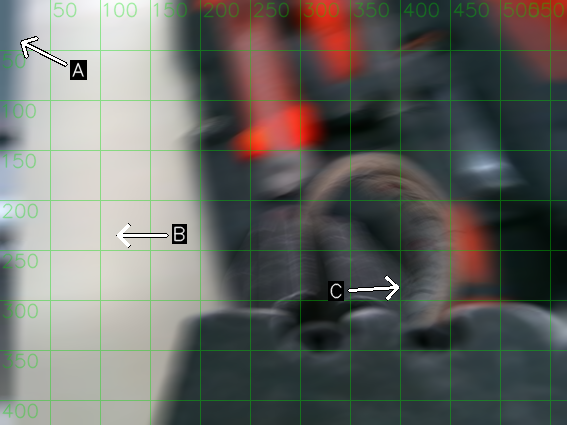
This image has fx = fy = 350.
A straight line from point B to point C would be 13.6 centimeters long.
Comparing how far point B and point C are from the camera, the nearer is point C.
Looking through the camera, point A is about 20.0 centimeters away.
